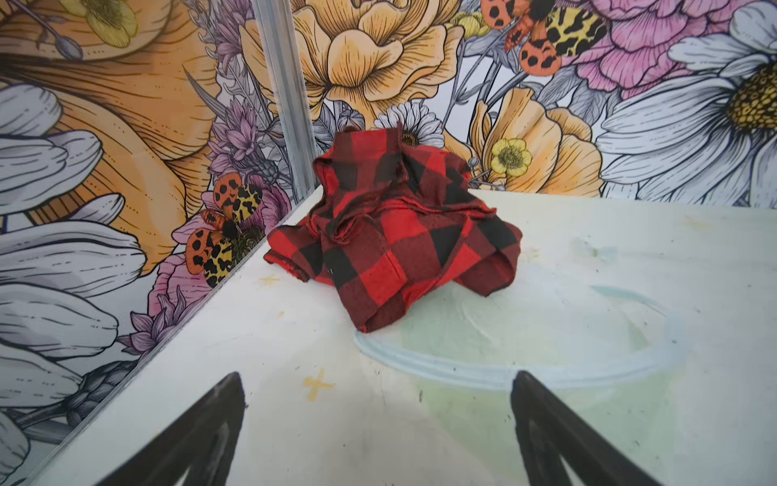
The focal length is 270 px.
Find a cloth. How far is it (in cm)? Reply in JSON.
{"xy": [398, 231], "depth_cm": 24.3}
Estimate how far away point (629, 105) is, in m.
0.35
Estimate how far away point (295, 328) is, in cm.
25.1
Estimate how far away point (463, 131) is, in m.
0.43
